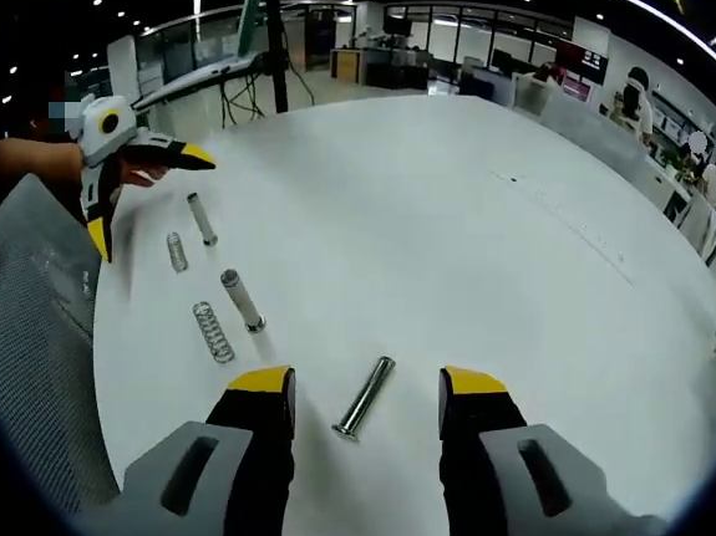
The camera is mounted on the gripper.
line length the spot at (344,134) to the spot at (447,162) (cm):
19.6
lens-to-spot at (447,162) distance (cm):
38.2
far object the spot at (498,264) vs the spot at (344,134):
spot at (344,134)
